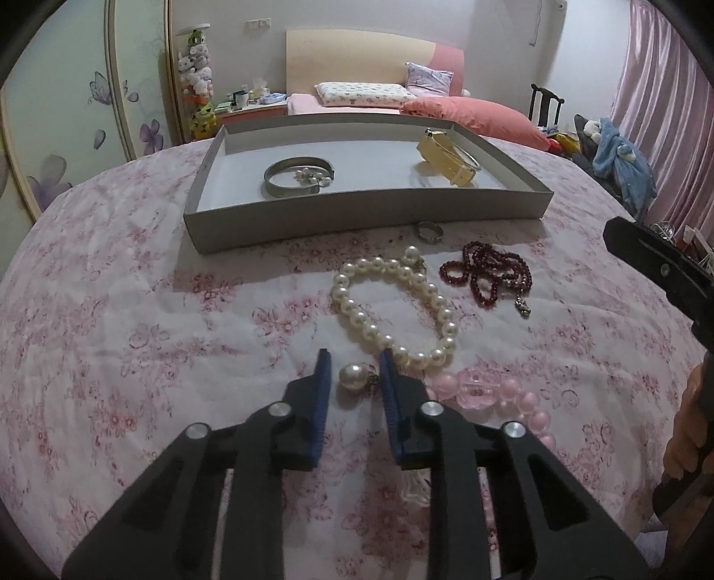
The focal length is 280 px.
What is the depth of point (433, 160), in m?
0.24
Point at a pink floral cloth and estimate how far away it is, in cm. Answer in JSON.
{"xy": [130, 337], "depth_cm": 12.2}
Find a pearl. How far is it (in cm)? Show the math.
Position in the image: (353, 375)
Edge pixels: (338, 377), (368, 377)
Span in the image = 368 − 338 = 30 px
Physical span ≈ 1.3 cm
Distance from the camera = focal length × physical span / span in the image = 280 × 1.3 / 30 = 12.1 cm
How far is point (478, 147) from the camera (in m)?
0.31
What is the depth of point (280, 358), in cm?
12.8
